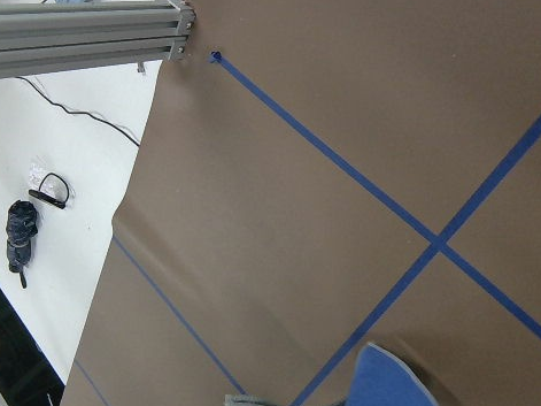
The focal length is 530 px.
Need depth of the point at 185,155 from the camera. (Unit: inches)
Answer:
27.8 inches
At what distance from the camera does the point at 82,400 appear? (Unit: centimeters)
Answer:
116.5 centimeters
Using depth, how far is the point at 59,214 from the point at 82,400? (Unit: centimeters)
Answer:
41.9 centimeters
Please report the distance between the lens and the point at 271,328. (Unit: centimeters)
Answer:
69.8 centimeters
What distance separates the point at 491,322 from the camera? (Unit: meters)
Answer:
0.502 meters
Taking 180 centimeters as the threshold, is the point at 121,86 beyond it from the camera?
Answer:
nope
